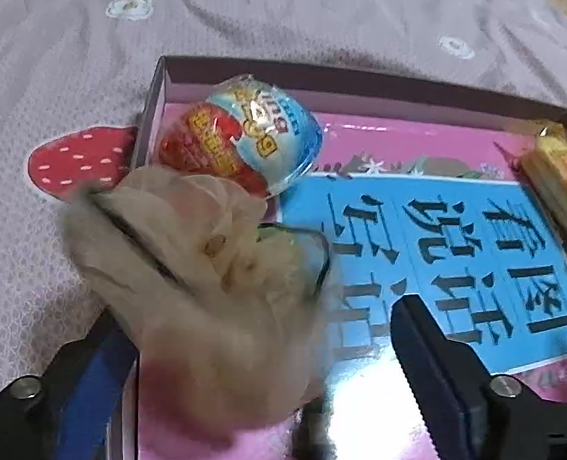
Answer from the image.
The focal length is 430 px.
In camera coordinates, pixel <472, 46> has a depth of 13.1 in.
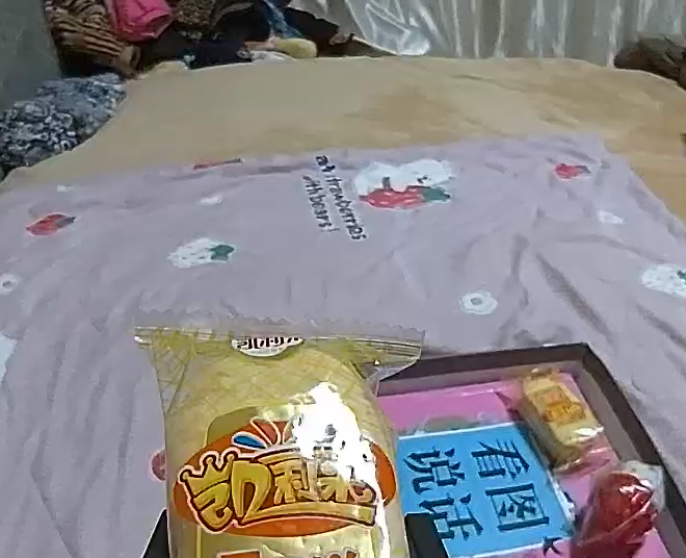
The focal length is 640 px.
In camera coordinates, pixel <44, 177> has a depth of 40.2 in.
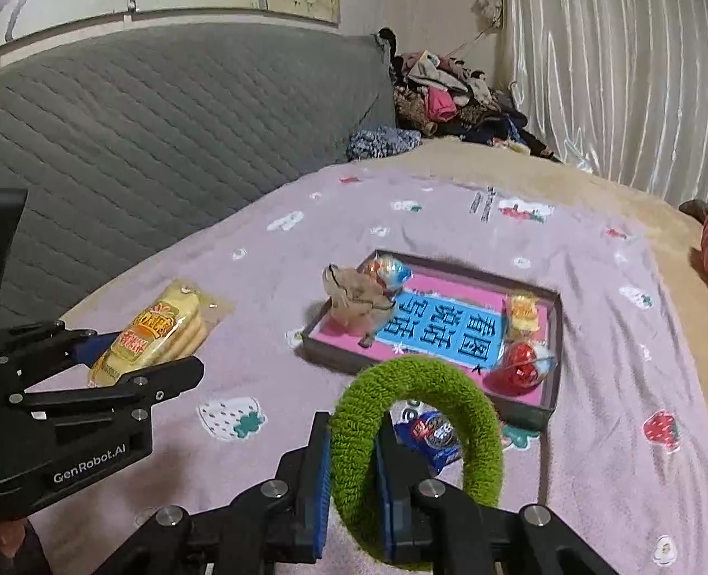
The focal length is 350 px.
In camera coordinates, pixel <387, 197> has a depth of 32.0 in.
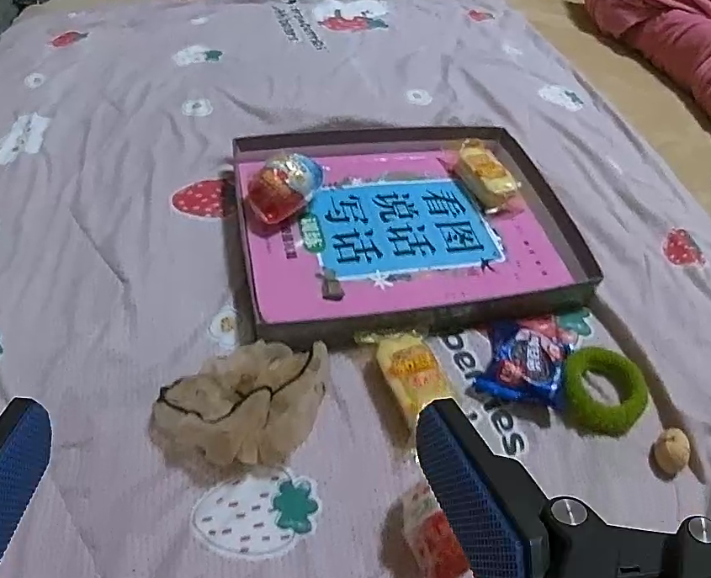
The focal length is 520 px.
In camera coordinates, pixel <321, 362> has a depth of 12.2 in.
